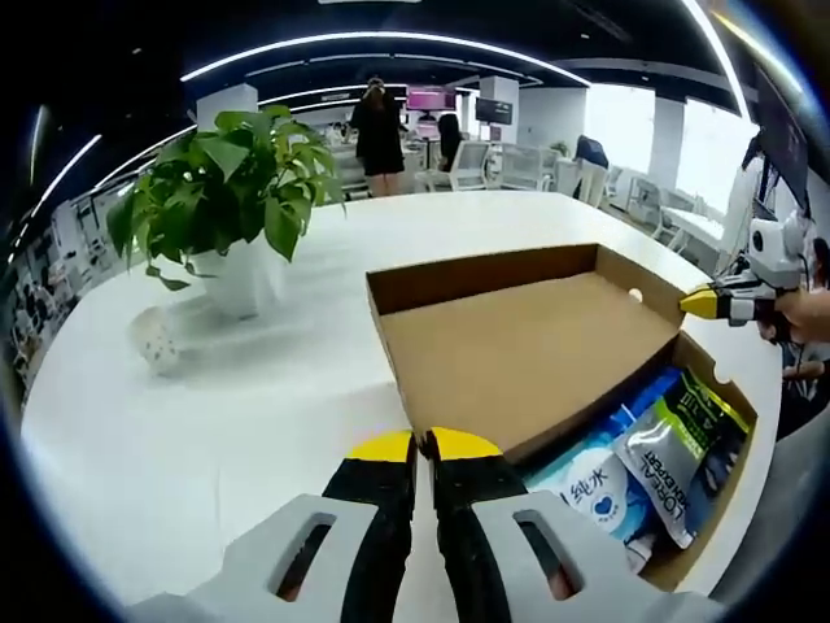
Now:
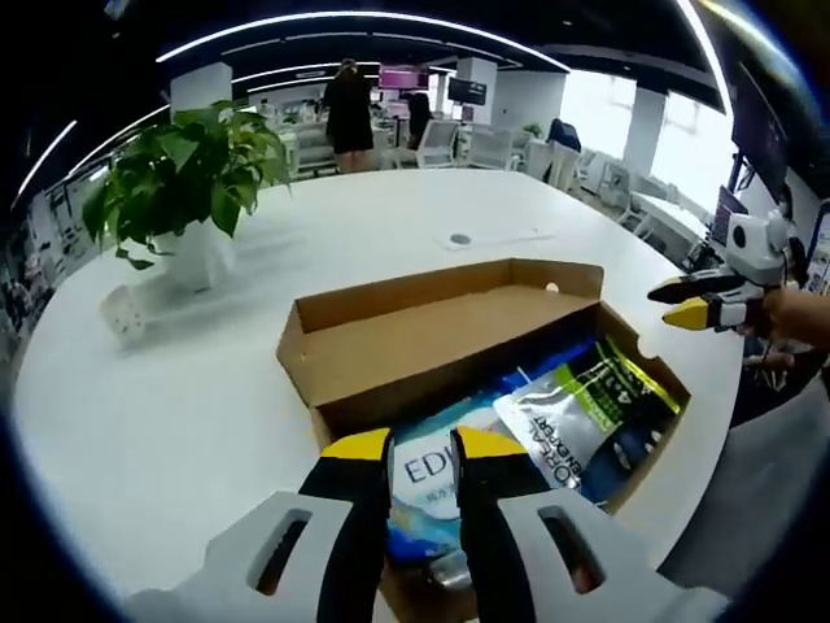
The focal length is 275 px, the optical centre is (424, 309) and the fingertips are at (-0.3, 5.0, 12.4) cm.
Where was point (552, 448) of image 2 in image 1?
[661, 480]
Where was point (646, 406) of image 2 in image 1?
[723, 429]
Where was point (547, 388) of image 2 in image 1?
[651, 424]
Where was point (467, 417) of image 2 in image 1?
[579, 460]
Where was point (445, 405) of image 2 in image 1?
[561, 451]
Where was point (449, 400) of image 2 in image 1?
[564, 446]
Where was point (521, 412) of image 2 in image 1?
[634, 450]
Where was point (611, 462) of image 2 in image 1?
[703, 486]
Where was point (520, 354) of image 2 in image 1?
[620, 392]
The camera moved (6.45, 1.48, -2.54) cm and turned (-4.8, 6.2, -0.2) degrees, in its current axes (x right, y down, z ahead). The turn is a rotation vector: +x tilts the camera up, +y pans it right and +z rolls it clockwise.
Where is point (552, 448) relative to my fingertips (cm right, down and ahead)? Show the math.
Match in image 1: (661, 480)
Lens distortion: too large to triangulate
Depth ~ 16.0 cm
Right of the camera ~ 9.0 cm
Down from the camera ~ 9.8 cm
Offset = (right, down, depth) - fingertips = (9.0, 9.8, 16.0) - (-0.3, 5.0, 12.4) = (9.3, 4.8, 3.6) cm
Between the fingers? no
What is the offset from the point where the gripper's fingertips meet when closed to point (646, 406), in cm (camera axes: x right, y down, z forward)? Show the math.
Match in image 1: (723, 429)
Lens distortion: too large to triangulate
Depth ~ 17.4 cm
Right of the camera ~ 19.9 cm
Down from the camera ~ 8.8 cm
Offset = (right, down, depth) - fingertips = (19.9, 8.8, 17.4) - (-0.3, 5.0, 12.4) = (20.2, 3.8, 5.0) cm
Between the fingers? no
